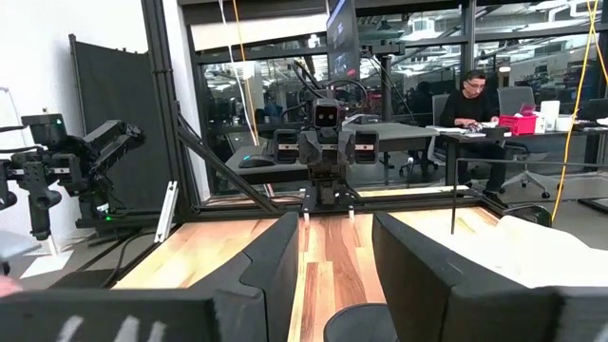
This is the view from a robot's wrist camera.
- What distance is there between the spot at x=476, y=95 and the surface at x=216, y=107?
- About 2.971 meters apart.
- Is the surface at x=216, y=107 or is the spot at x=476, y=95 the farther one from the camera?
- It's the surface at x=216, y=107.
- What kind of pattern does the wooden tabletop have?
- It has strips of lighter and darker wood running side by side, like butcher block.
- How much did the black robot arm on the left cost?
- I can't tell from the photo what that robot arm cost.
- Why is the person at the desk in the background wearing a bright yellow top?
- The person's top is actually dark, not bright yellow.
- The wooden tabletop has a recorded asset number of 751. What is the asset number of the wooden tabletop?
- It's 751.
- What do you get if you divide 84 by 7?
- Dividing 84 by 7 gives 12.
